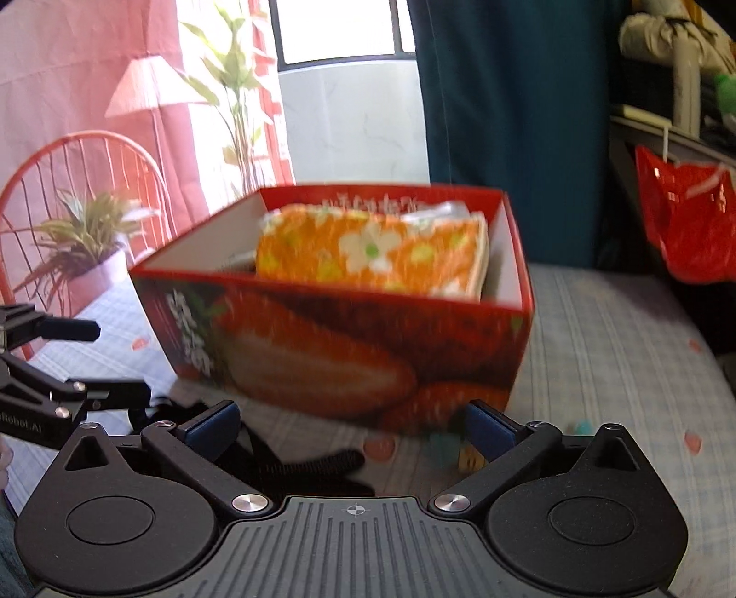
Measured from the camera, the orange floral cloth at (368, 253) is 28.8cm away.
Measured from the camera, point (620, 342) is 29.9cm away.
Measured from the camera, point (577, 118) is 32.0cm away.
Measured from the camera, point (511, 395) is 27.1cm away.
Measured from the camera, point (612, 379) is 26.2cm away.
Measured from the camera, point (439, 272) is 25.5cm away.
